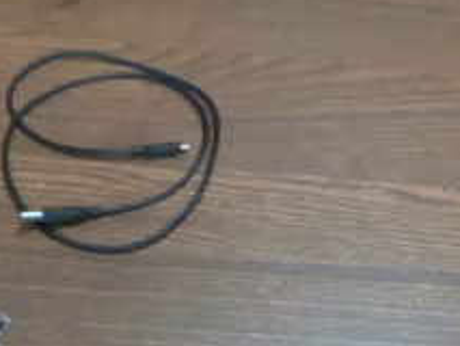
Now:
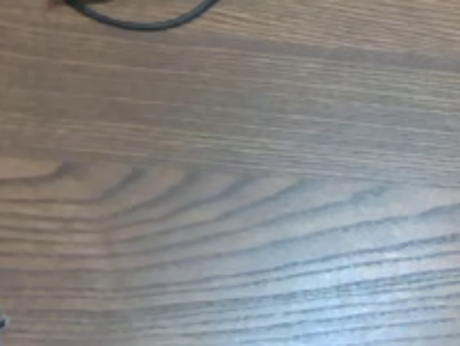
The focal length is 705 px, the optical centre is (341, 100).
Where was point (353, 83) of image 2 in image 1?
[311, 298]
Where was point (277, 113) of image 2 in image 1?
[238, 332]
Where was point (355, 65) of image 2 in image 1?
[313, 280]
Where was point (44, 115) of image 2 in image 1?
[9, 344]
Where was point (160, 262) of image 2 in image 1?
out of view
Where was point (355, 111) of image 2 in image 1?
[313, 327]
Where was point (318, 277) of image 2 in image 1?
out of view
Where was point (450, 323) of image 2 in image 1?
out of view
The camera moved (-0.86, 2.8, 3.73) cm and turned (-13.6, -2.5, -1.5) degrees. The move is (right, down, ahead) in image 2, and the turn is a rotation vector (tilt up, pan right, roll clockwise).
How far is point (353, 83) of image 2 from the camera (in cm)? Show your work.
Same point in image 1: (311, 298)
Lens distortion: small
Corrected for the turn = (311, 298) rotated by (13.6, 2.5, 1.5) degrees = (340, 125)
Disparity in y = 125 − 83 = 42 px
Pixels from centre = 125 − 100 = 25 px
Depth = (focal length × move down − pixels from centre × move ahead) / disparity = (705 × 2.8 − 25 × 3.73) / 42 = (1974 − 93.25) / 42 = 1880.75 / 42 = 44.8 cm
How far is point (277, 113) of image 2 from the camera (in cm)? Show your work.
Same point in image 1: (238, 332)
Lens distortion: small
Corrected for the turn = (238, 332) rotated by (13.6, 2.5, 1.5) degrees = (270, 154)
Disparity in y = 154 − 113 = 41 px
Pixels from centre = 154 − 100 = 54 px
Depth = (focal length × move down − pixels from centre × move ahead) / disparity = (705 × 2.8 − 54 × 3.73) / 41 = (1974 − 201.42) / 41 = 1772.58 / 41 = 43.2 cm
